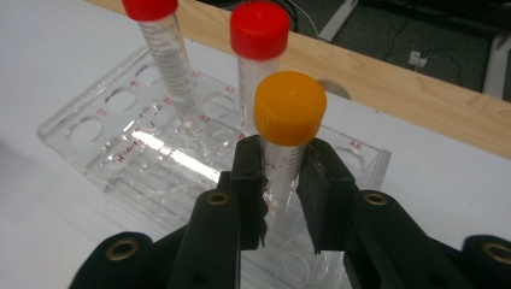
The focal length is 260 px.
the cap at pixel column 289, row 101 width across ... 0.7 inches
